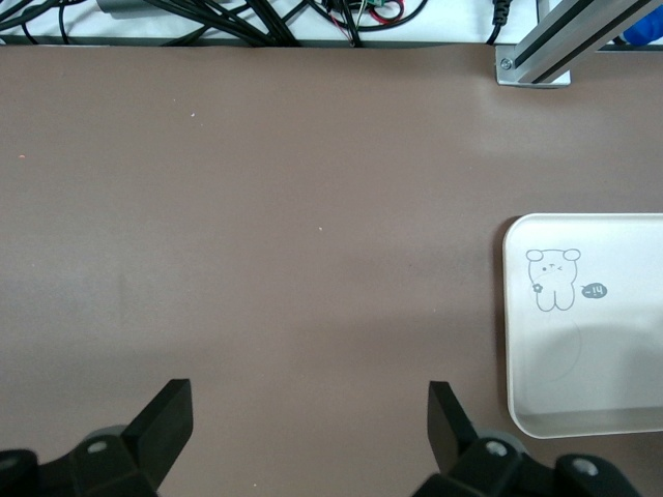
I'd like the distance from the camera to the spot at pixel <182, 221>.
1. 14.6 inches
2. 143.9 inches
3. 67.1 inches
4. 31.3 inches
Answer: 1.
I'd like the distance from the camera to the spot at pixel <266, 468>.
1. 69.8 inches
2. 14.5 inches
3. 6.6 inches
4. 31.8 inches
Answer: 2.
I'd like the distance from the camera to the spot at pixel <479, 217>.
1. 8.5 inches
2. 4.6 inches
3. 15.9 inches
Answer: 3.
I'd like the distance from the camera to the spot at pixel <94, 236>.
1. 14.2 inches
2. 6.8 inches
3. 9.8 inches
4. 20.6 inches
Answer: 1.
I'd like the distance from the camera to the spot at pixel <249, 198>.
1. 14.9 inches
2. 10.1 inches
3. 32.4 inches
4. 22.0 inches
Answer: 1.
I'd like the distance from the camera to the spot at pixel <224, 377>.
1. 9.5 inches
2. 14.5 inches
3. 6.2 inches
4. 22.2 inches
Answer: 2.
